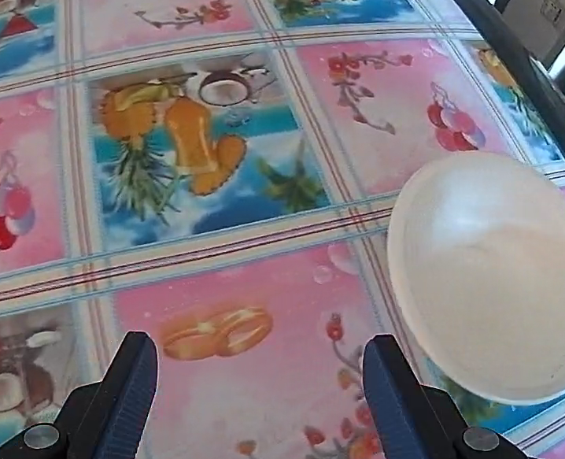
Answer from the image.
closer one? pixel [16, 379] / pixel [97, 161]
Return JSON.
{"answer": "pixel [16, 379]"}
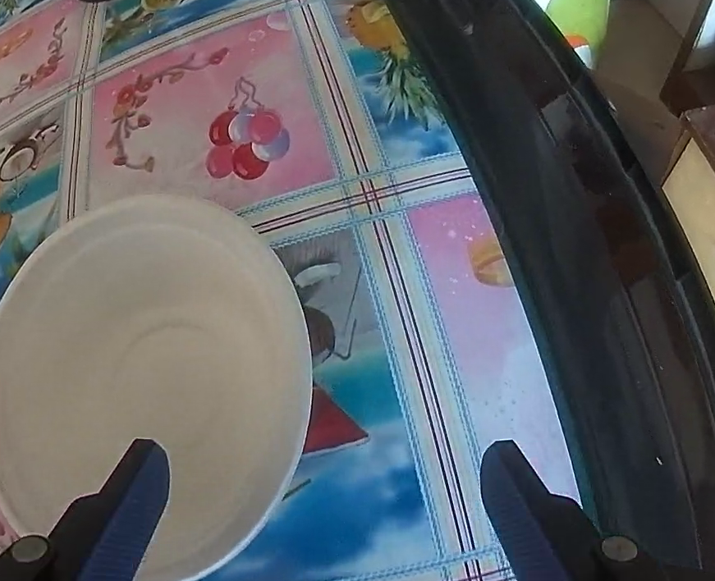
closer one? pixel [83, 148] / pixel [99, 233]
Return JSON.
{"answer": "pixel [99, 233]"}
